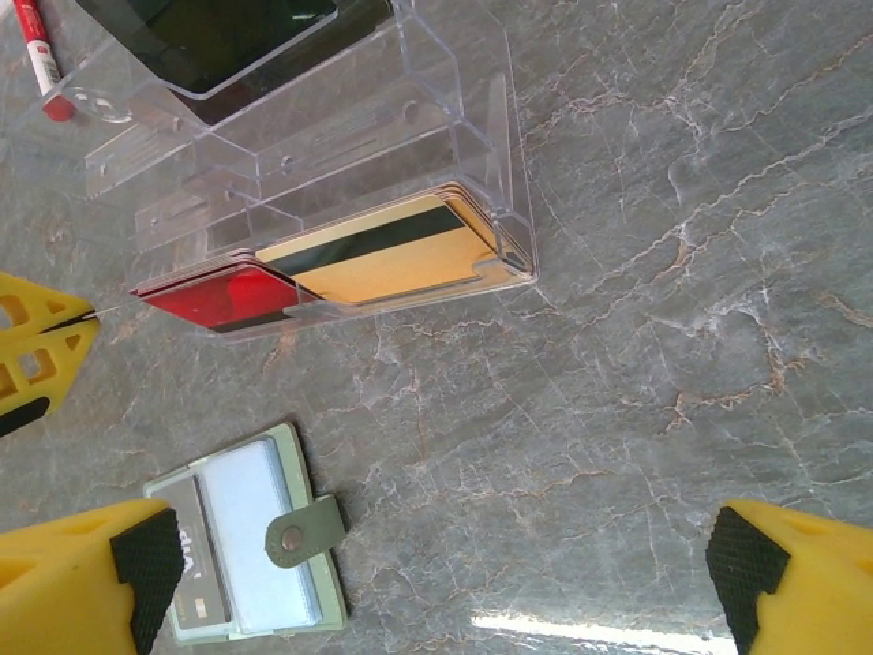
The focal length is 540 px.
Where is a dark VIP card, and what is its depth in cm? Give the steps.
Pixel: (201, 599)
Edge pixels: (171, 483), (205, 625)
Span in the image = √((205 − 171)² + (625 − 483)²) = 146 px
Physical span ≈ 8.6 cm
Depth = focal length × physical span / span in the image = 540 × 8.6 / 146 = 31.8 cm
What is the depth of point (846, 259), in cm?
15.4
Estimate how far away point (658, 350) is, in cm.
18.3
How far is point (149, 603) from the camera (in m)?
0.085
